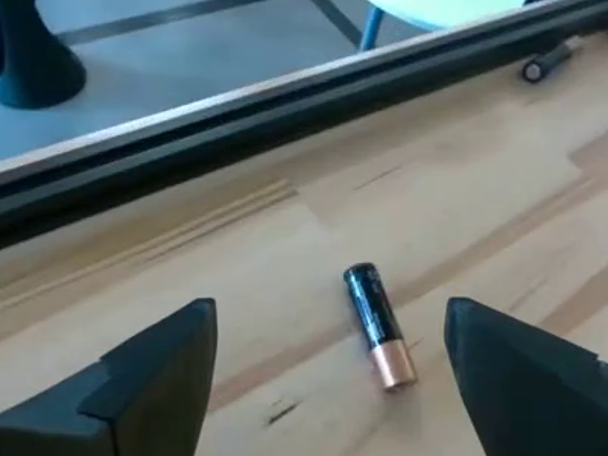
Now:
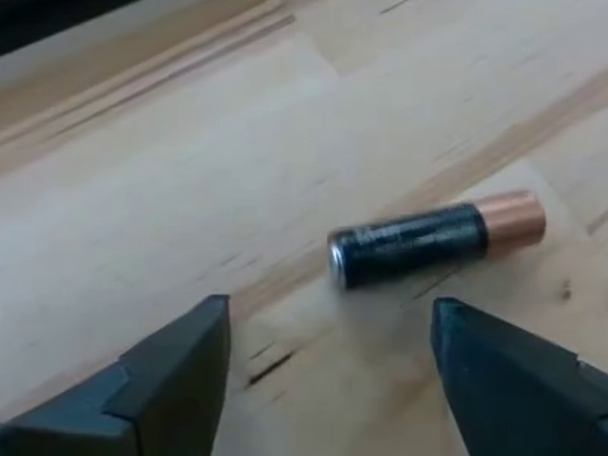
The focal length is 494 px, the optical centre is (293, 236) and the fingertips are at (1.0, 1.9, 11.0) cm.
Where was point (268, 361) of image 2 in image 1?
[280, 408]
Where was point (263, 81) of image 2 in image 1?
[280, 231]
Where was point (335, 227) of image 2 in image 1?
[329, 324]
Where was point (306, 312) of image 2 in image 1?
[307, 377]
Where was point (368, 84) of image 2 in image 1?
[344, 234]
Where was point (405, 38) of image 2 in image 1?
[367, 206]
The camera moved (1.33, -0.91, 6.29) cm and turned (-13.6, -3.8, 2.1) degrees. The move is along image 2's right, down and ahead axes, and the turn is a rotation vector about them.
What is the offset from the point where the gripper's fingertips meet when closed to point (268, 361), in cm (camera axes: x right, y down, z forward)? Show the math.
Match in image 1: (280, 408)
Lens distortion: small
Corrected for the turn = (280, 408) rotated by (13.6, 3.8, -2.1) degrees = (317, 284)
Shift in y = 284 - 361 = -77 px
Pixels from centre = 284 - 236 = 48 px
Depth = (focal length * move down - pixels from centre * move ahead) / shift = (494 * (-0.91) - 48 * 6.29) / (-77) = (-449.54 - 301.92) / (-77) = -751.46 / (-77) = 9.8 cm
Right of the camera = (x - centre x) * depth / focal length = (268 - 293) * 9.8 / 494 = -0.5 cm
Down from the camera = (y - centre y) * depth / focal length = (361 - 236) * 9.8 / 494 = 2.5 cm
Offset = (right, down, depth) - fingertips = (-0.5, 2.5, 9.8) - (1.0, 1.9, 11.0) = (-1.5, 0.6, -1.2) cm
Would the fingertips close on that exact spot? yes
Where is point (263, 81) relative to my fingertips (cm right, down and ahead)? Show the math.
Match in image 1: (280, 231)
Lens distortion: small
Corrected for the turn = (280, 231) rotated by (13.6, 3.8, -2.1) degrees = (311, 111)
Shift in x = 311 - 263 = 48 px
Pixels from centre = 311 - 293 = 18 px
Depth = (focal length * move right - pixels from centre * move ahead) / shift = (494 * 1.33 - 18 * 6.29) / 48 = (657.02 - 113.22) / 48 = 543.8 / 48 = 11.3 cm
Right of the camera = (x - centre x) * depth / focal length = (263 - 293) * 11.3 / 494 = -0.7 cm
Down from the camera = (y - centre y) * depth / focal length = (81 - 236) * 11.3 / 494 = -3.5 cm
Offset = (right, down, depth) - fingertips = (-0.7, -3.5, 11.3) - (1.0, 1.9, 11.0) = (-1.7, -5.4, 0.3) cm
Would the fingertips close on that exact spot? no
